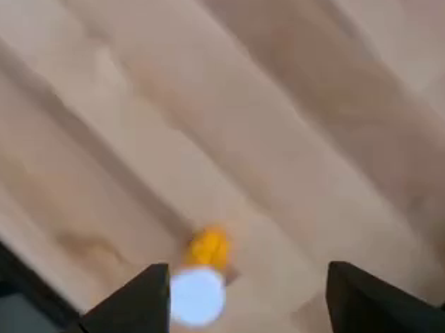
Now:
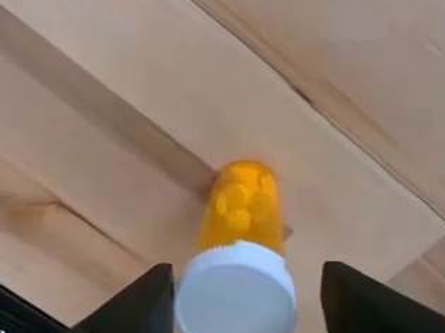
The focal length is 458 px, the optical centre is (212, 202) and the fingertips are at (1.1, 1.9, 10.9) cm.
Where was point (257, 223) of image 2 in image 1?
[218, 266]
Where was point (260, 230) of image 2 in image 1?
[219, 271]
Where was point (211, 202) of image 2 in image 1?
[191, 250]
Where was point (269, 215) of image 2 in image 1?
[225, 262]
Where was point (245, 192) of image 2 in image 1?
[210, 245]
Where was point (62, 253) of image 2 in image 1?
[99, 273]
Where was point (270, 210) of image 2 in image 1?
[226, 259]
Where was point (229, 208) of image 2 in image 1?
[201, 254]
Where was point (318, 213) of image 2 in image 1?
[254, 265]
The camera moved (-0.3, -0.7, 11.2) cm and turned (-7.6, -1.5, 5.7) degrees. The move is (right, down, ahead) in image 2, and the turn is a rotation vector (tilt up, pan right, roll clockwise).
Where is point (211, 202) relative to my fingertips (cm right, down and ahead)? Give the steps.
Same point in image 1: (191, 250)
Lens distortion: small, but the point shifts too little to triangulate reliably
Depth ~ 13.1 cm
Right of the camera = (x - centre x) * depth / focal length = (211 - 212) * 13.1 / 458 = 0.0 cm
Down from the camera = (y - centre y) * depth / focal length = (202 - 202) * 13.1 / 458 = 0.0 cm
Offset = (right, down, depth) - fingertips = (0.0, 0.0, 13.1) - (1.1, 1.9, 10.9) = (-1.1, -1.9, 2.2) cm
Between the fingers? no
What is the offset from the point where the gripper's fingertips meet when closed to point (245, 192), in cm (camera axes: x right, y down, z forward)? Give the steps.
Same point in image 1: (210, 245)
Lens distortion: small
Without the rotation = (210, 245) rotated by (7.6, 1.5, -5.7) degrees = (223, 184)
Parallax in x = 223 - 245 = -22 px
Pixels from centre = 223 - 212 = 11 px
Depth = (focal length * move right - pixels from centre * move ahead) / parallax = (458 * (-0.3) - 11 * 11.2) / (-22) = (-137.4 - 123.2) / (-22) = -260.6 / (-22) = 11.8 cm
Right of the camera = (x - centre x) * depth / focal length = (245 - 212) * 11.8 / 458 = 0.9 cm
Down from the camera = (y - centre y) * depth / focal length = (192 - 202) * 11.8 / 458 = -0.3 cm
Offset = (right, down, depth) - fingertips = (0.9, -0.3, 11.8) - (1.1, 1.9, 10.9) = (-0.2, -2.2, 0.9) cm
Between the fingers? no
